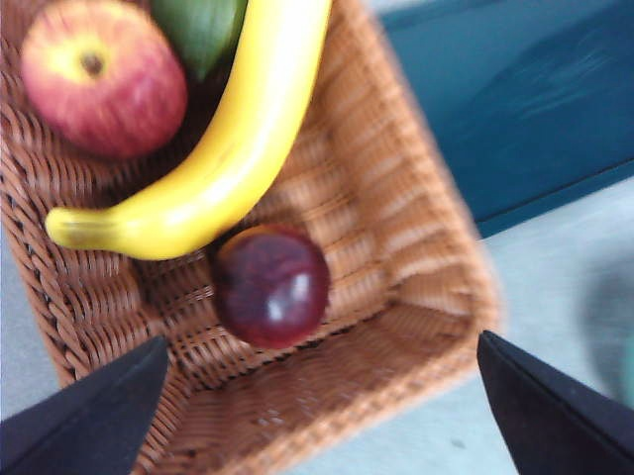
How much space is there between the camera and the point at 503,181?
0.293 metres

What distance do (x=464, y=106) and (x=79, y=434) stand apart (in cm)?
28.2

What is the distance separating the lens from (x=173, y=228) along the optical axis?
0.207m

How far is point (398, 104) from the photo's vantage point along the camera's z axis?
0.227 metres

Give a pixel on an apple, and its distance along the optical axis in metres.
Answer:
(102, 78), 0.193 metres

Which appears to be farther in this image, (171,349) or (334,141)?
(334,141)

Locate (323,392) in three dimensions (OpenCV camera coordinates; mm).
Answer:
(0, 73, 214)

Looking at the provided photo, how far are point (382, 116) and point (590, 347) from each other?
20.0 centimetres

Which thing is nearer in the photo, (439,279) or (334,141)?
(439,279)

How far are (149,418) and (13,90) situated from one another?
0.183m

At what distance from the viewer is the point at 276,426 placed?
0.662ft

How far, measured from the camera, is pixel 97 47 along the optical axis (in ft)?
0.638

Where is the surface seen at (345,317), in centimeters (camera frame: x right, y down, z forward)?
(1.2, 4.6, 26.1)

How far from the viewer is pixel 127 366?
0.102m

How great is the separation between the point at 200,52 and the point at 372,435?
0.752 feet

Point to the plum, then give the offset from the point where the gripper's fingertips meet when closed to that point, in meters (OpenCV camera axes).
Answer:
(269, 285), offset (-0.025, -0.009, 0.074)

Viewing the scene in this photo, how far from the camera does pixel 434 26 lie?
0.994ft

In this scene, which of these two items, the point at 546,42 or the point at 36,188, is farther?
the point at 546,42

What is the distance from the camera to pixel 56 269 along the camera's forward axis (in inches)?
7.73

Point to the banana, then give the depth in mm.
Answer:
(223,148), 220 mm
